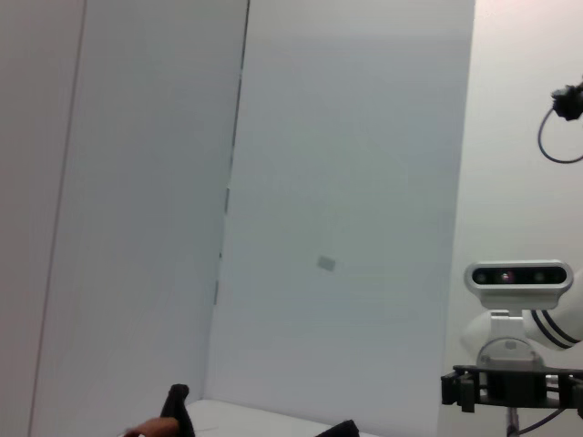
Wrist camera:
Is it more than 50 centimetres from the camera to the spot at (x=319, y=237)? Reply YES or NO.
YES
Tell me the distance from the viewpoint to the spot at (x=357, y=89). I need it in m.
0.987 metres
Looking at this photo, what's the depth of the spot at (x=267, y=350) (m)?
0.983 metres
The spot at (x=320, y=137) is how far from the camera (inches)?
39.2 inches
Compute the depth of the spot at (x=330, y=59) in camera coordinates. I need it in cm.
100.8 centimetres
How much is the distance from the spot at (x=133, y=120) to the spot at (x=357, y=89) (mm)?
407 millimetres
